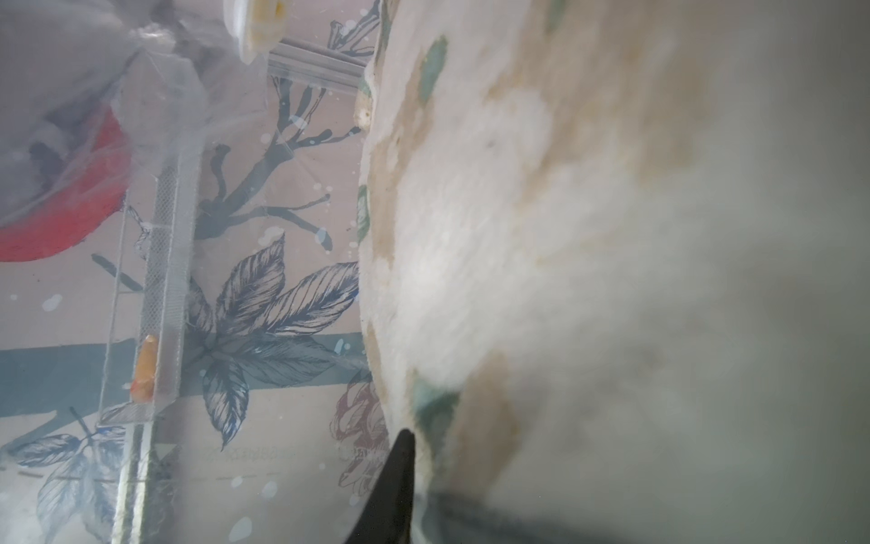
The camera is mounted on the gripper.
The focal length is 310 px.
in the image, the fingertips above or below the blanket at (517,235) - below
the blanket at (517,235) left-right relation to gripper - right
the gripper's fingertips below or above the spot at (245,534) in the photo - above
